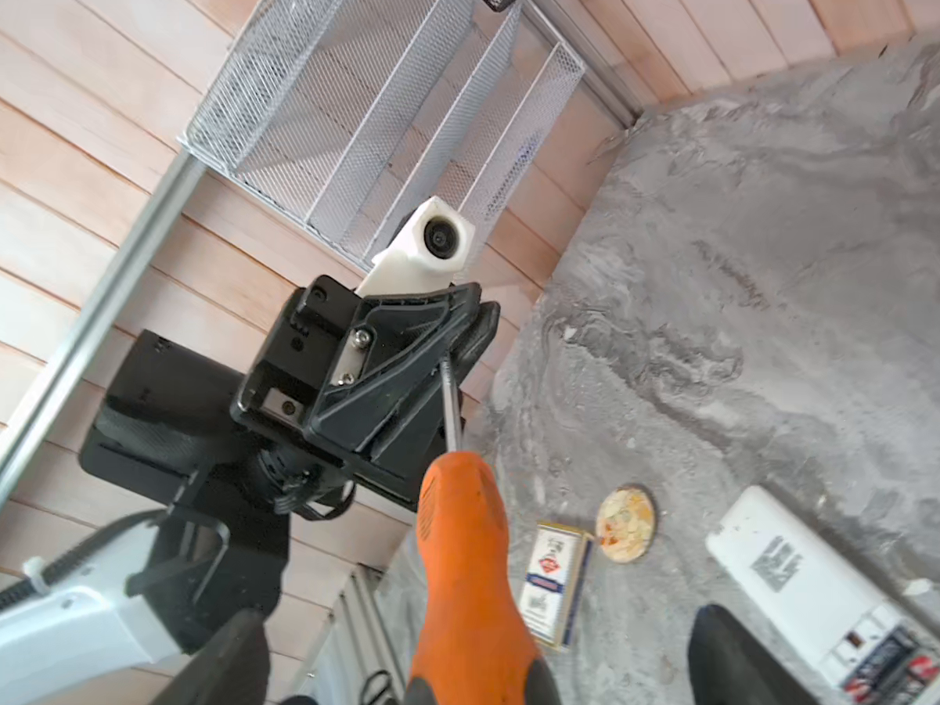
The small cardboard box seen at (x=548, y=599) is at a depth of 44 centimeters.
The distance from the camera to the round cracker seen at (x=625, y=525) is 43 centimeters.
